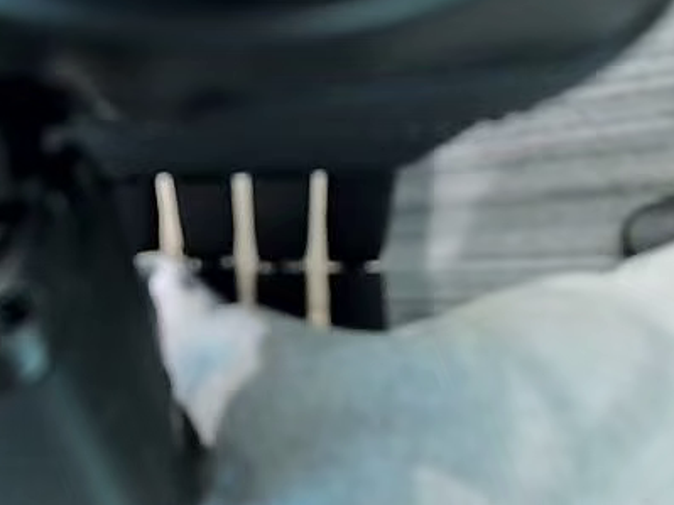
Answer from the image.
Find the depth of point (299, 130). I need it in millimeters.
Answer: 66mm
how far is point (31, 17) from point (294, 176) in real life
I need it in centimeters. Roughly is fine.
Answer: 5cm
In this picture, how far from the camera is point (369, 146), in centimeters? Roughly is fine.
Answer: 7cm
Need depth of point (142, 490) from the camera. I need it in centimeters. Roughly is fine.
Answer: 8cm
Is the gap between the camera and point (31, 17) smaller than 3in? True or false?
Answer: True
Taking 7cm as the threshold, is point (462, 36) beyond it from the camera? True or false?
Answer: False
